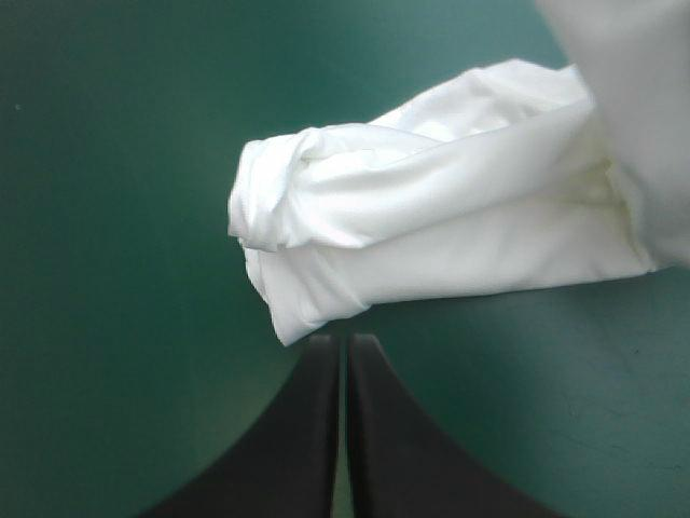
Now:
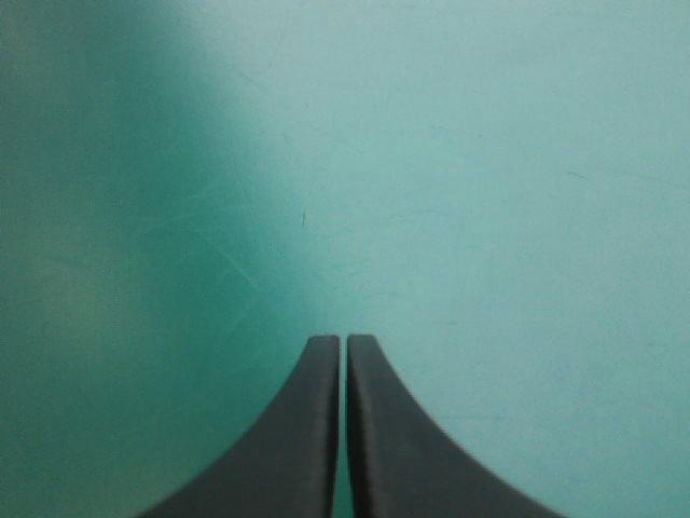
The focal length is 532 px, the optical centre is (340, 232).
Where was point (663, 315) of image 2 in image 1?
out of view
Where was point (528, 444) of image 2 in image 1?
out of view
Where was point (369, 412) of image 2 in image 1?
on the gripper
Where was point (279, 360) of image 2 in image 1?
out of view
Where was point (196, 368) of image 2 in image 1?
out of view
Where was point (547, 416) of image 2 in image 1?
out of view
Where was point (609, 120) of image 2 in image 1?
out of view
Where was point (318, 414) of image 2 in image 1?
on the gripper
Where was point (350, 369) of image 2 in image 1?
on the gripper
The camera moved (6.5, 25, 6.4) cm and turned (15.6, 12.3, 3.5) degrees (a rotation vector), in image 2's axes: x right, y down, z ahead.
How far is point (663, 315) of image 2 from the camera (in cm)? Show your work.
In image 1: out of view, so can't triangulate
Depth by eye ≈ 19.3 cm
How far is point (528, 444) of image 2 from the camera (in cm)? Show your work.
In image 1: out of view, so can't triangulate
Depth by eye ≈ 17.9 cm
